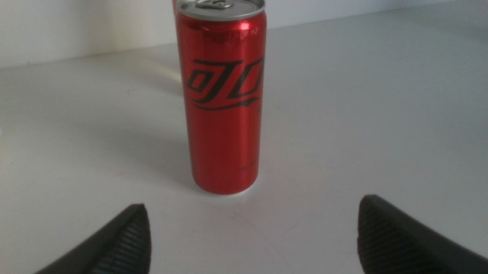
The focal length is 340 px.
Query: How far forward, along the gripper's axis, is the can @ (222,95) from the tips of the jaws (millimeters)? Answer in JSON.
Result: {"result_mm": 110}
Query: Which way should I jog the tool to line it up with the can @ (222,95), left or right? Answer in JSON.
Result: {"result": "left"}
